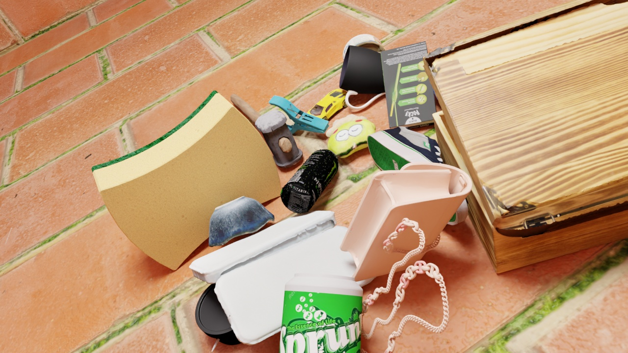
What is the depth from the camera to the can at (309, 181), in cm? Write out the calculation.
Opposite edges: (334, 153), (287, 208)
Real span across the line of sight ≈ 11.5 cm
Apparent span = √((334 − 287)² + (208 − 153)²) = 72 px
Focal length ≈ 450 px
Depth = focal length × real span / apparent span = 450 × 11.5 / 72 = 71.9 cm
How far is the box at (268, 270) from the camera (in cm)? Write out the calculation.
Opposite edges: (218, 301), (346, 232)
Real span across the line of sight ≈ 19.3 cm
Apparent span = √((346 − 218)² + (301 − 232)²) = 145 px
Depth = focal length × real span / apparent span = 450 × 19.3 / 145 = 59.9 cm
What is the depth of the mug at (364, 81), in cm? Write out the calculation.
Opposite edges: (361, 46), (361, 109)
Real span across the line of sight ≈ 12.0 cm
Apparent span = 109 − 46 = 63 px
Depth = focal length × real span / apparent span = 450 × 12.0 / 63 = 85.7 cm
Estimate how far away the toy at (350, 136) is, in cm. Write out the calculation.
Opposite edges: (327, 148), (375, 125)
Real span across the line of sight ≈ 9.3 cm
Apparent span = √((375 − 327)² + (148 − 125)²) = 53 px
Depth = focal length × real span / apparent span = 450 × 9.3 / 53 = 79.0 cm
